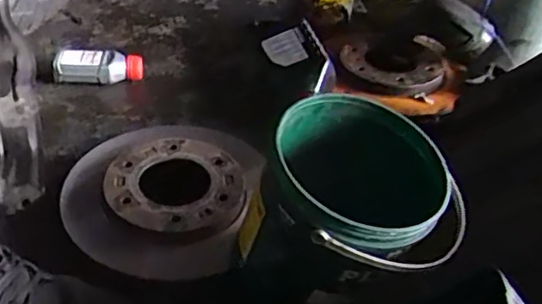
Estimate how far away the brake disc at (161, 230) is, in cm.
79.4
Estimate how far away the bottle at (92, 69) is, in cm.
103.9
